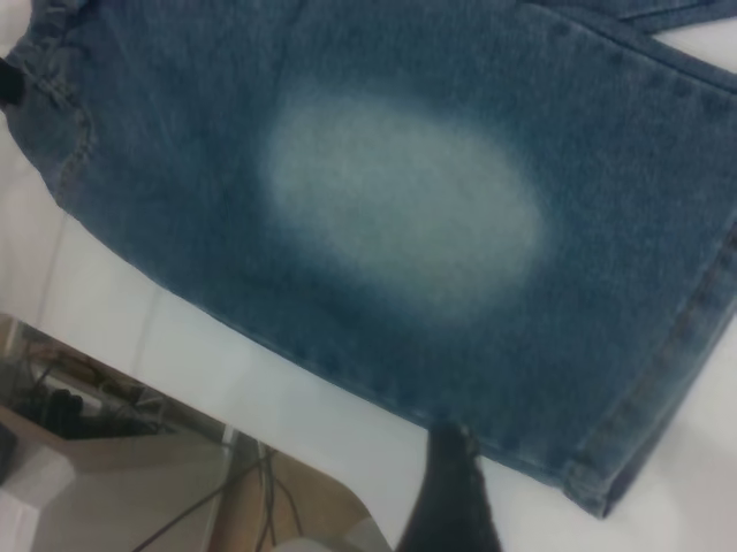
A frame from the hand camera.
Question: The surface at (23,183) — depth? Measure in cm. Just the number.
Answer: 52.6

Question: For this image, is the surface at (589,41) less than 80 cm away from the camera? True or false?
Answer: true

Question: What's the camera's distance to the surface at (700,144)? Measure in cm. Just the number.
Answer: 31.3

Question: What's the z-distance of the surface at (188,175) from the camera? Measure in cm. Just the number.
Answer: 44.7

